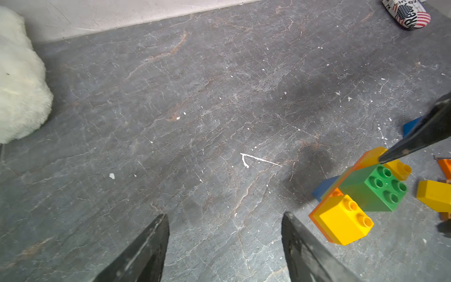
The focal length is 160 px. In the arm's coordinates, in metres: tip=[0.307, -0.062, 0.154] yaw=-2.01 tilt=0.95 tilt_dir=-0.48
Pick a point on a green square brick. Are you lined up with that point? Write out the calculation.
Green square brick: at (371, 185)
Going straight down, the gripper lands at: (220, 222)
Gap right in the image ≈ 0.134 m
Gap up in the image ≈ 0.028 m
Image right, in the arm's axes = (cos(yaw), sin(yaw)) = (cos(-2.01), sin(-2.01)) = (-0.425, -0.905)
Image up, in the arm's axes = (-sin(yaw), cos(yaw)) = (0.905, -0.425)
Move = gap right × image right + gap up × image up = 0.134 × (-0.425, -0.905) + 0.028 × (0.905, -0.425) = (-0.032, -0.133) m
New position = tip + move = (0.307, -0.062) + (-0.032, -0.133) = (0.275, -0.195) m
Length of the move = √((-0.032)² + (-0.133)²) = 0.137 m
Lined up (within 0.02 m)? 0.137 ≥ 0.02, so no
